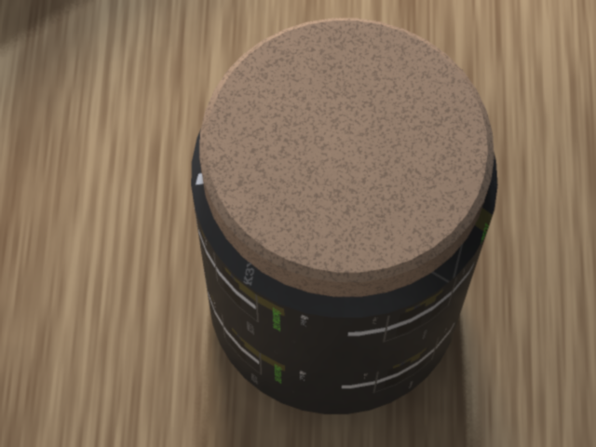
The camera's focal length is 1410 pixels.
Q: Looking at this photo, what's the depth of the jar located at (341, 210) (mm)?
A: Looks like 375 mm.
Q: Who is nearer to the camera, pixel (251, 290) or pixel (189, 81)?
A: Pixel (251, 290), by the look of it.
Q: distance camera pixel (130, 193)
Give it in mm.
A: Depth: 512 mm.
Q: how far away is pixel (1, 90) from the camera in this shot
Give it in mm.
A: The depth is 528 mm.
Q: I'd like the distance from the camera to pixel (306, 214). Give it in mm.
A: It's roughly 374 mm from the lens.
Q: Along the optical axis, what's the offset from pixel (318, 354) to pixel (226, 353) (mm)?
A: Something like 62 mm.
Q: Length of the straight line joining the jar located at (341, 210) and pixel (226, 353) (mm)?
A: approx 119 mm
